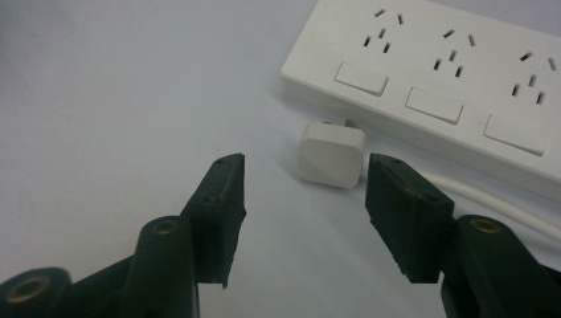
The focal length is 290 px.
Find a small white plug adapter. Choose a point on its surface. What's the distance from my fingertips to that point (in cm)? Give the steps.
Where the fingertips would meet: pixel (302, 175), depth ≈ 11.2 cm
Small white plug adapter: pixel (331, 155), depth ≈ 15.6 cm
Forward = object depth − fingertip depth = 15.6 − 11.2 = 4.4 cm
Right of the fingertips ≈ 1.9 cm
Down from the fingertips ≈ -0.8 cm
Straight-line distance = √(forward² + right² + down²) = √(4.4² + 1.9² + (-0.8)²) = 4.9 cm
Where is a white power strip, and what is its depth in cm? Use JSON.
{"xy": [451, 73], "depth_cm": 16.8}
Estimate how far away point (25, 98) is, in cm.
23.1
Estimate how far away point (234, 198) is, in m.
0.085
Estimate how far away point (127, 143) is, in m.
0.207
